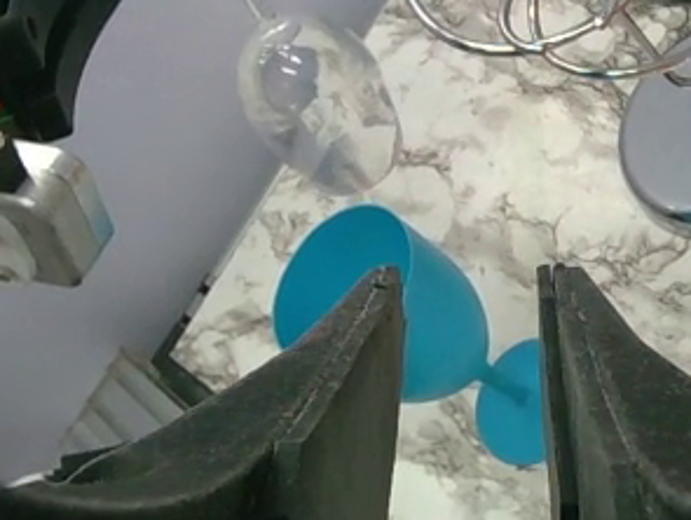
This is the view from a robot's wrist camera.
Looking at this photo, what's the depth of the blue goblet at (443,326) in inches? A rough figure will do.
17
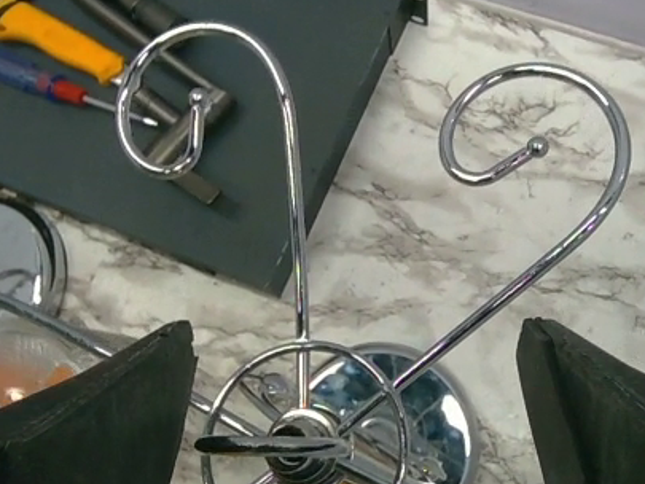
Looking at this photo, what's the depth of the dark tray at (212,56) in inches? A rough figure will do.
21
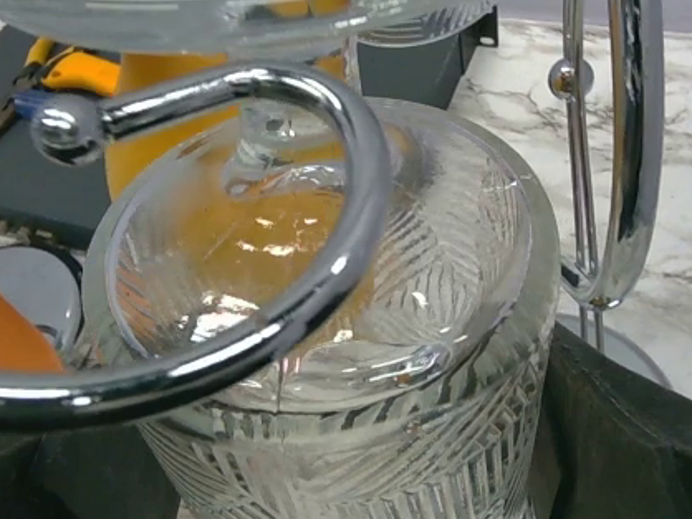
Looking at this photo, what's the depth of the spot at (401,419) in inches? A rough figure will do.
3
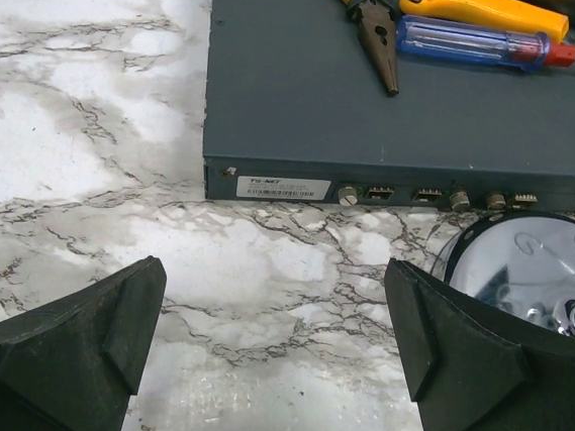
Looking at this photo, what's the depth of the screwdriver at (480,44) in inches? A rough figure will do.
10
